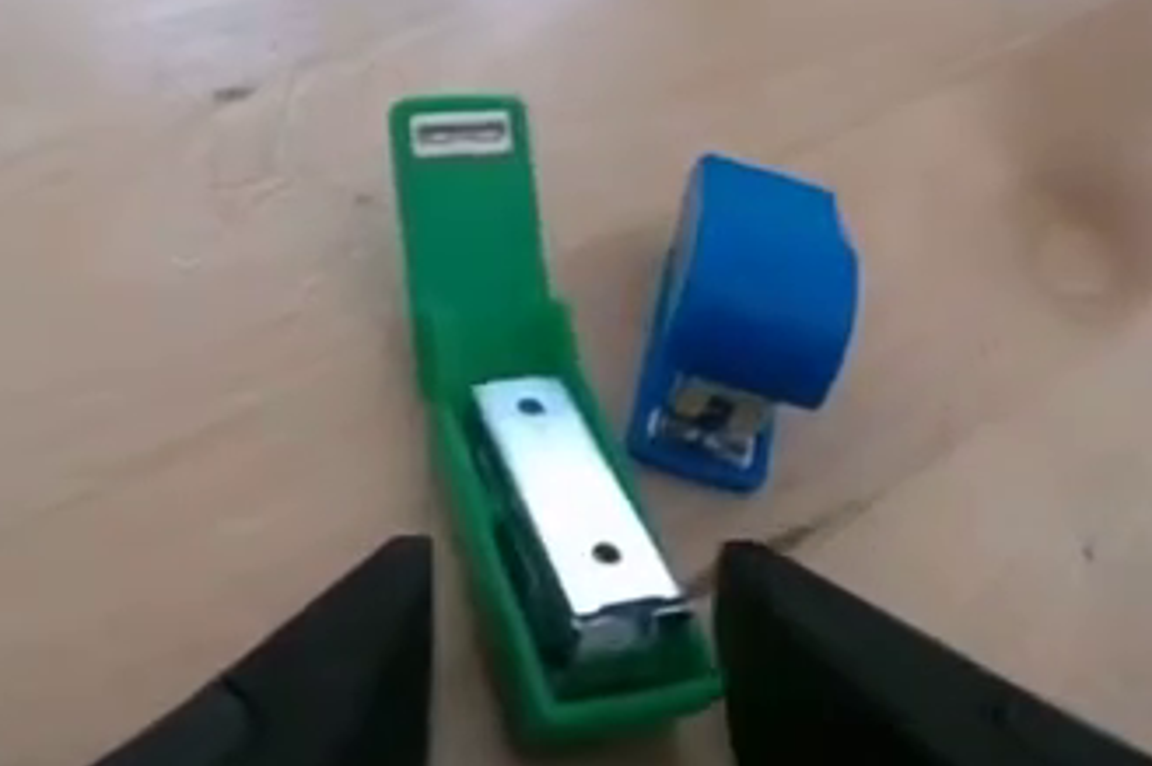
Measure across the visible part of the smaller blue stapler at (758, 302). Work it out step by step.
Real size ≈ 3.5 cm
Edge pixels: (711, 483), (793, 175)
Size in pixels = √((793 − 711)² + (483 − 175)²) = 319 px
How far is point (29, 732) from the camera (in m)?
0.099
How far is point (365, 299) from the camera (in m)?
0.134
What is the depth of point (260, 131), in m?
0.147
